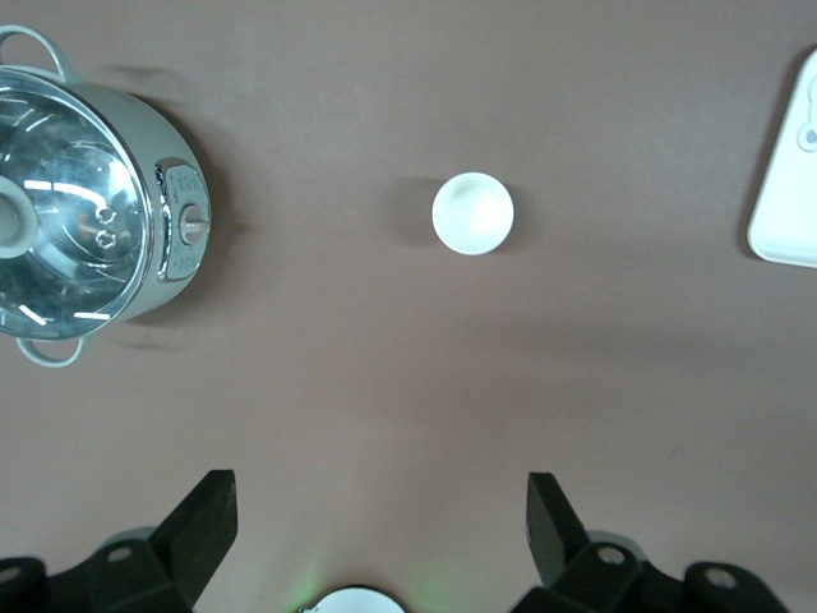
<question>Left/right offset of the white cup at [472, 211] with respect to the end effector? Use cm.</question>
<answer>right by 7.2 cm</answer>
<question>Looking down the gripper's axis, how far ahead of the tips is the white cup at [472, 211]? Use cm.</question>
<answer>36.0 cm</answer>
